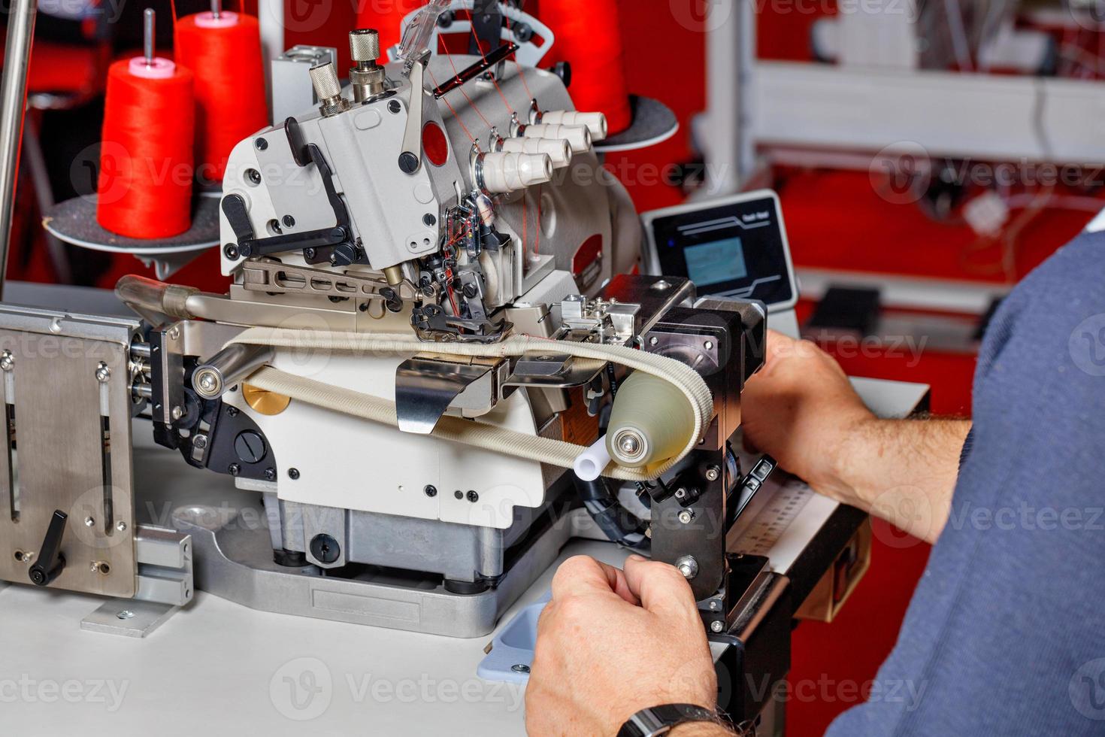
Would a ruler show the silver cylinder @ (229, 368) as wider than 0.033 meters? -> No.
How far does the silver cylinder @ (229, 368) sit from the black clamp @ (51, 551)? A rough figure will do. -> 0.2 meters.
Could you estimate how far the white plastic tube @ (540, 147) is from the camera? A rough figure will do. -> 1.2 meters.
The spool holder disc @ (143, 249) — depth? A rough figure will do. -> 1.4 meters.
